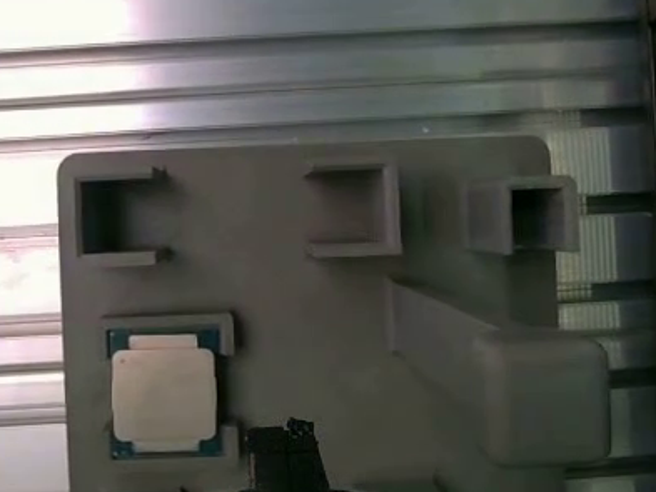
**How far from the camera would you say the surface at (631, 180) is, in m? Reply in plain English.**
Seen from the camera, the surface at (631, 180) lies at a depth of 0.317 m.

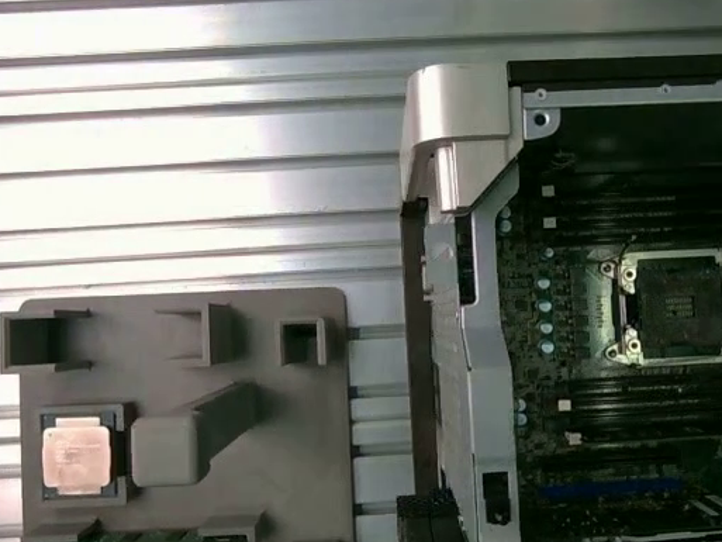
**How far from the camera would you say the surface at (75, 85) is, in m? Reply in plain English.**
Seen from the camera, the surface at (75, 85) lies at a depth of 0.403 m.

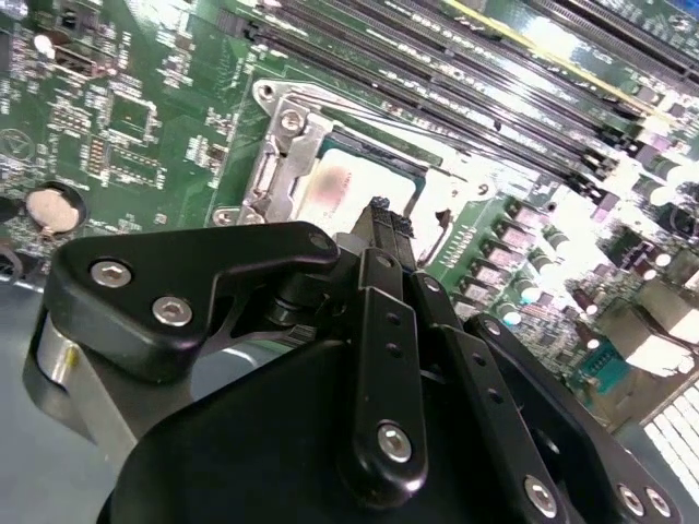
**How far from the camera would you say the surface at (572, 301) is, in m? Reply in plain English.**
Seen from the camera, the surface at (572, 301) lies at a depth of 0.209 m.

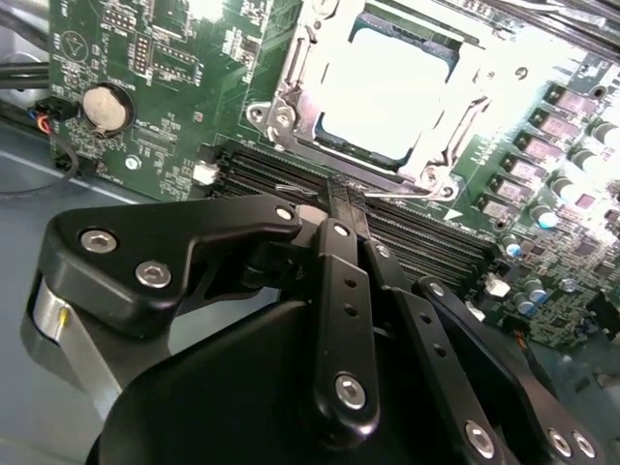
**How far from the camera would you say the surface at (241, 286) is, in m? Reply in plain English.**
Seen from the camera, the surface at (241, 286) lies at a depth of 0.107 m.

